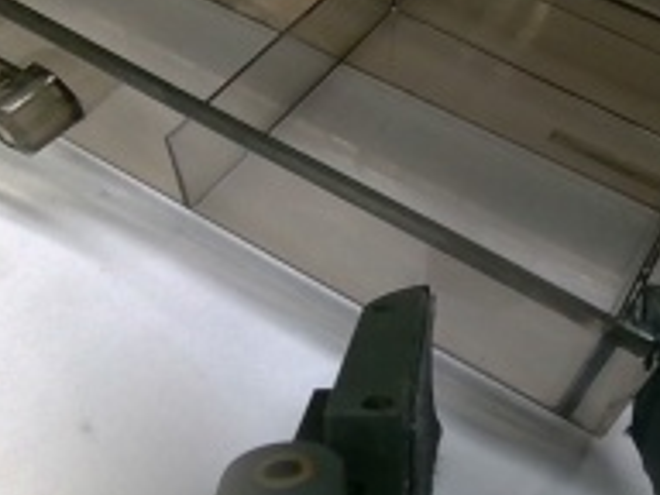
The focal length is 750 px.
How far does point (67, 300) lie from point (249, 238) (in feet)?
0.099

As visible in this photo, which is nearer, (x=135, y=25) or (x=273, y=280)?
(x=273, y=280)

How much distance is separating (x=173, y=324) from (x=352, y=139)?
4.9 centimetres

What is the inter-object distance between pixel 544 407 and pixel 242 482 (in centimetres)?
5.7

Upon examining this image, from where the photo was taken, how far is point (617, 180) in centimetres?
13.6

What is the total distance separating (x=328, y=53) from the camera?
6.25 inches

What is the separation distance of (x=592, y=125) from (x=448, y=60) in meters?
0.034

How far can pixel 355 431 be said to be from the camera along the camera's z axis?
0.068 metres

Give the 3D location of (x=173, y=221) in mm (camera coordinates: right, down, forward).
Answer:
(-26, -4, 135)

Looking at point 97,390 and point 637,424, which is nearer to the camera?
point 637,424

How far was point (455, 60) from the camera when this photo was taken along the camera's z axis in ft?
0.524

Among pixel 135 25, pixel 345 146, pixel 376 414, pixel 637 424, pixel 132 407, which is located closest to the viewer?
pixel 376 414

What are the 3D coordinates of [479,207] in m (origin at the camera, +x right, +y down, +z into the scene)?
(0.028, -0.007, 0.136)

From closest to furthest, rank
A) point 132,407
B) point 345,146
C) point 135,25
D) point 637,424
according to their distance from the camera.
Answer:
point 637,424 → point 132,407 → point 345,146 → point 135,25

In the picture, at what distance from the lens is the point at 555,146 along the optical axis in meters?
0.145

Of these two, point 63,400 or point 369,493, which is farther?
point 63,400

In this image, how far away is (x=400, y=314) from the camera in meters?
0.087

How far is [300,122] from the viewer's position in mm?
144

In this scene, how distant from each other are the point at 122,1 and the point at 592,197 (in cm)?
10.9

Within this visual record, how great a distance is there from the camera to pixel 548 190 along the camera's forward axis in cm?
13.8

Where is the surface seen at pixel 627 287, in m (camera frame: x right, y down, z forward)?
(0.050, 0.006, 0.119)

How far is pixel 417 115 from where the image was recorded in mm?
151
